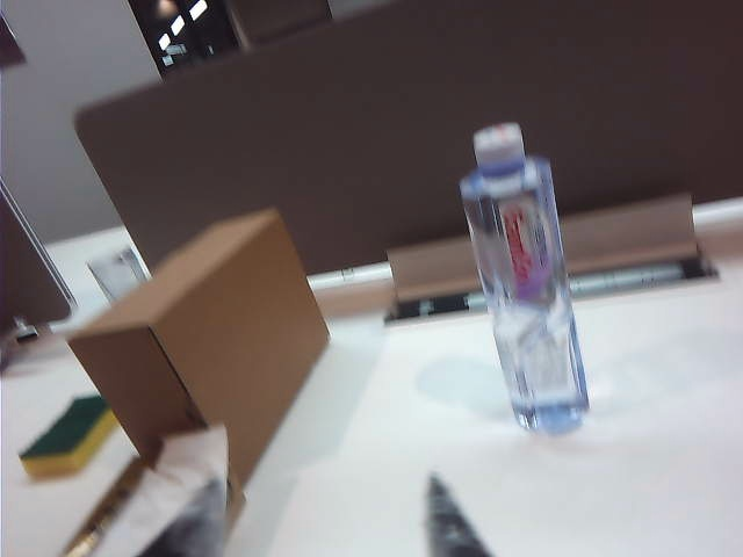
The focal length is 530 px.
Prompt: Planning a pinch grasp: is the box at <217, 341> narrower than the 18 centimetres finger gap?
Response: No

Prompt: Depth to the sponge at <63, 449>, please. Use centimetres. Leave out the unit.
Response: 56.8

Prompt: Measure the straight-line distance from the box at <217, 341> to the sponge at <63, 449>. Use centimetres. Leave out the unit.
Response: 25.6

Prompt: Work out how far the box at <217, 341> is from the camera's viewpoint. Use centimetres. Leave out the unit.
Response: 46.4

